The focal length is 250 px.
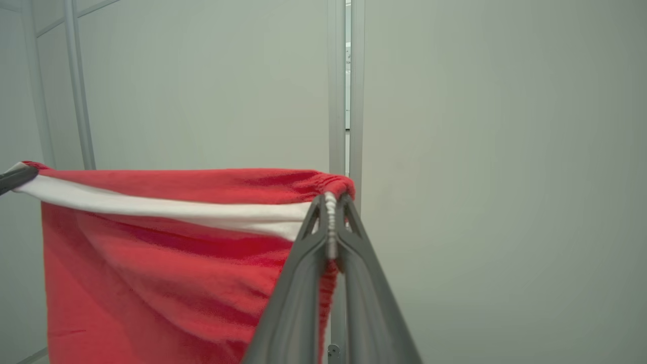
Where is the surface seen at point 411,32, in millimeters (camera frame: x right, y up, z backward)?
(153, 259, -429)

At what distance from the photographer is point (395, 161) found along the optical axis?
46.8cm

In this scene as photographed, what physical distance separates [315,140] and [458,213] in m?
0.301

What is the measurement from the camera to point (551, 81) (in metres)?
0.380

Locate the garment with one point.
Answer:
[167, 262]

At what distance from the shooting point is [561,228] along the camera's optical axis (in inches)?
15.61

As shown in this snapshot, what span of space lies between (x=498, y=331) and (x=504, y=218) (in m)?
0.224

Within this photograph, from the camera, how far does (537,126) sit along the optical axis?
0.391 metres

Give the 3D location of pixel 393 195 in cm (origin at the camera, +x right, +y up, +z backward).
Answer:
(13.4, -2.8, -47.7)

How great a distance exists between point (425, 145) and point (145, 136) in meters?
0.692

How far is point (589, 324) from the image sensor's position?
40.7 cm

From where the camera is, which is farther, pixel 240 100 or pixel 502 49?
pixel 240 100

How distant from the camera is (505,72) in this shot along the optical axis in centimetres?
39.5

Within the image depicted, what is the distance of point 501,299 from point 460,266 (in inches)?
3.62

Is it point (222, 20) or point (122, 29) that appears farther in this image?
point (122, 29)

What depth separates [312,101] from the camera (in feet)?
1.656

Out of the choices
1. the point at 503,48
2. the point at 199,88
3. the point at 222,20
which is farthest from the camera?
the point at 199,88

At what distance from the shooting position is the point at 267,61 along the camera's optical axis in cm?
51.1
